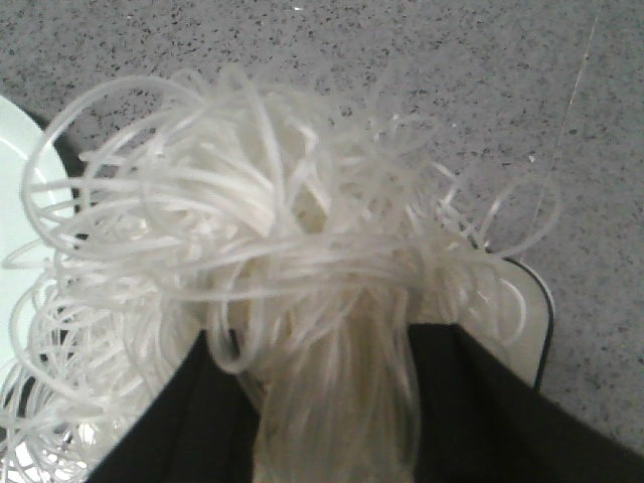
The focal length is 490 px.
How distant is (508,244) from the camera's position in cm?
22.9

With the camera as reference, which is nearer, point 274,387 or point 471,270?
point 274,387

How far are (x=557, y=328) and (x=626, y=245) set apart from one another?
5.6 cm

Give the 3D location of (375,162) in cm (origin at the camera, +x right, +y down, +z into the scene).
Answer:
(1.4, -1.7, 12.3)

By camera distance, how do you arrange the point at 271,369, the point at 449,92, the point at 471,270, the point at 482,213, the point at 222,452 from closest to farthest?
the point at 222,452 → the point at 271,369 → the point at 471,270 → the point at 482,213 → the point at 449,92

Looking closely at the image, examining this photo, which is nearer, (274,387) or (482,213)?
(274,387)

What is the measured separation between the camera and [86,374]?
13.1cm

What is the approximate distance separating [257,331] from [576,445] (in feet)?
0.184

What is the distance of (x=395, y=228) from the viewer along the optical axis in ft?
0.383

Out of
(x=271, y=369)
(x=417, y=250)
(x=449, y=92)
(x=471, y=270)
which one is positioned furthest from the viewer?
(x=449, y=92)

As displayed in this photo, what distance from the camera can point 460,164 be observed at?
24.5 centimetres

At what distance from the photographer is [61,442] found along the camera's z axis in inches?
6.08

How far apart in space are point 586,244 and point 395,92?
118 millimetres

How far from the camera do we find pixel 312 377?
0.308ft

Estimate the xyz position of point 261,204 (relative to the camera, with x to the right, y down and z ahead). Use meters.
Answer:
(-0.013, -0.006, 0.110)

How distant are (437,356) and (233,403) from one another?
3.8 cm

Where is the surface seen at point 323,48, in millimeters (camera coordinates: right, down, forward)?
(3, -98, 269)

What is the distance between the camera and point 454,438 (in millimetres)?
77

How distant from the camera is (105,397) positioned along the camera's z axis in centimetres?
13.0

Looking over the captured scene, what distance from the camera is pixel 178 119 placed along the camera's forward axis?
4.77 inches

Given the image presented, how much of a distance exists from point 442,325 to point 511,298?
0.295 feet

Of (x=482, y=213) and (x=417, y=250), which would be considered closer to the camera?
(x=417, y=250)
